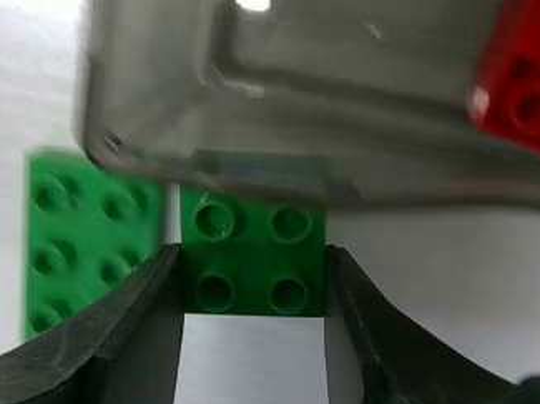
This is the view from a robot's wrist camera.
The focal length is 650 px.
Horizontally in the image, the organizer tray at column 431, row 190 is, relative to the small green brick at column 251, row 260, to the right.
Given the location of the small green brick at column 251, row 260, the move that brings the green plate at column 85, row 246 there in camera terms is 0.040 meters to the right, 0.001 meters down and 0.016 meters back.
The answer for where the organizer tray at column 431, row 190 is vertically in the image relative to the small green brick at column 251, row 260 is up.
